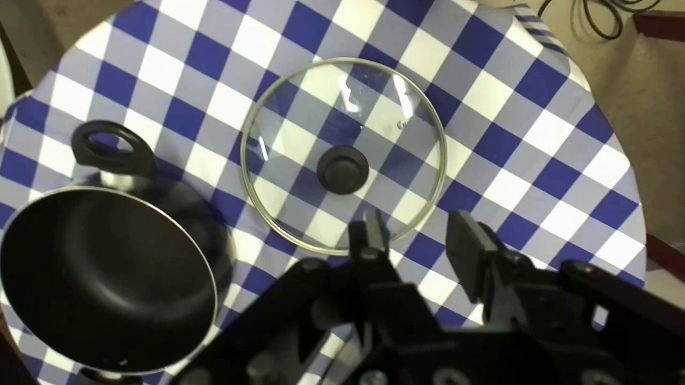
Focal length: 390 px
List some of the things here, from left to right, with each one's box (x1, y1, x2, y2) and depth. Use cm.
blue checkered tablecloth: [0, 0, 645, 385], 48.1 cm
black cooking pot: [0, 121, 231, 375], 55.5 cm
glass pot lid: [240, 58, 447, 255], 48.9 cm

